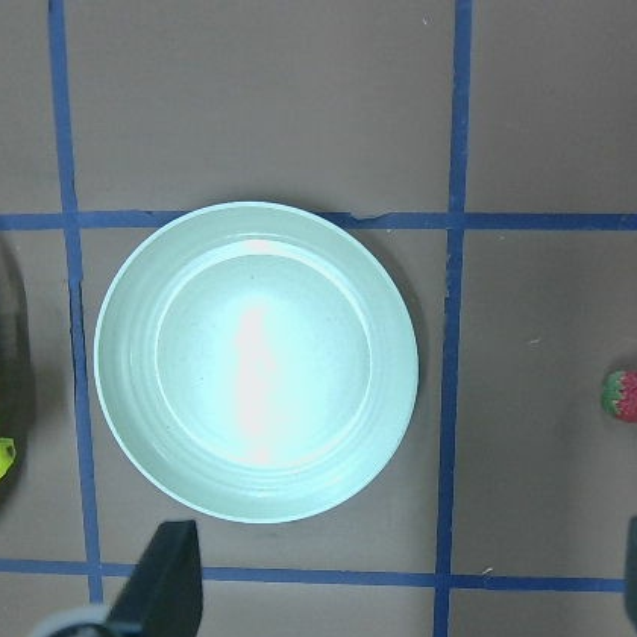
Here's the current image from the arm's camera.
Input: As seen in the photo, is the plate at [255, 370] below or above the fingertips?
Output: The plate at [255, 370] appears above the fingertips in the photo.
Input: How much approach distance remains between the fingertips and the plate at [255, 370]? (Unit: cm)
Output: Around 28.3 cm forward.
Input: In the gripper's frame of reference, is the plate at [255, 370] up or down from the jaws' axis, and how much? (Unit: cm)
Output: For the arm to point straight at the plate at [255, 370], its up/down shift in the gripper frame is 2.6 cm down.
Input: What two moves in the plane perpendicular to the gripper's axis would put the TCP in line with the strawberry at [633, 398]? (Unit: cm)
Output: Move the gripper 14.1 cm right and 3.5 cm down.
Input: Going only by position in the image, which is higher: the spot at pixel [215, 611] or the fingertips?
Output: In the image, the fingertips appear higher than the spot at pixel [215, 611].
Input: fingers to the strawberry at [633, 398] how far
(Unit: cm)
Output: I estimate 29.4 cm.
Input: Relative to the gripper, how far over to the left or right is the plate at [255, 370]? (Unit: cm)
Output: Roughly 8.4 cm left for the plate at [255, 370].
